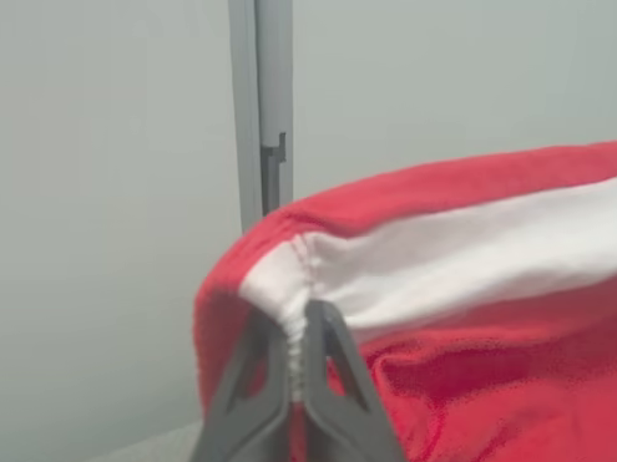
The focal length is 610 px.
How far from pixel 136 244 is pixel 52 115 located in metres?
0.154

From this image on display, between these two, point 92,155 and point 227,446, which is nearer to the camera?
point 227,446

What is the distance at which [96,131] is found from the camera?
59.0 cm

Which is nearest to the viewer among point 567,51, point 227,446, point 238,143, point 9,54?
point 227,446

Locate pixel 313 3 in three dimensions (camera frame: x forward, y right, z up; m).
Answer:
(0.676, 0.006, 0.245)

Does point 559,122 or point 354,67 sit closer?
point 354,67

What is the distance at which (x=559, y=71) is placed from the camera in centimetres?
90.2

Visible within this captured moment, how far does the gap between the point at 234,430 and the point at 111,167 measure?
57.1 cm

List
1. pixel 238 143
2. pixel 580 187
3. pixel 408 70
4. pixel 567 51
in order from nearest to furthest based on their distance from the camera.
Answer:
pixel 580 187, pixel 238 143, pixel 408 70, pixel 567 51

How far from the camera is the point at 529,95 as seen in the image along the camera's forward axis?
0.886m

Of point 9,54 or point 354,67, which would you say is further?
point 354,67

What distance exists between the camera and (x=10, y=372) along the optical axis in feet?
2.010

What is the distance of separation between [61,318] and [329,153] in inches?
14.10

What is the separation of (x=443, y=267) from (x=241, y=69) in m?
0.580

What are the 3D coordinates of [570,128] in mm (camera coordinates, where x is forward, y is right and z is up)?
(954, 405, 157)

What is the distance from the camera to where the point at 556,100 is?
92.0cm

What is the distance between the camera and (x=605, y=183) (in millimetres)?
131

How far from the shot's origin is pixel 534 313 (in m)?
0.129

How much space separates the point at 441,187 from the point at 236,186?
0.587 m

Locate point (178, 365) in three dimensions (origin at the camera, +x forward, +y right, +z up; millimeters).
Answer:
(719, -153, -161)

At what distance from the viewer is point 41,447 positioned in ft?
2.150

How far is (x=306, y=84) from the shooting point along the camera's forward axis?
703mm

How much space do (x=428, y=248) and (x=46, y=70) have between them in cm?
52.5
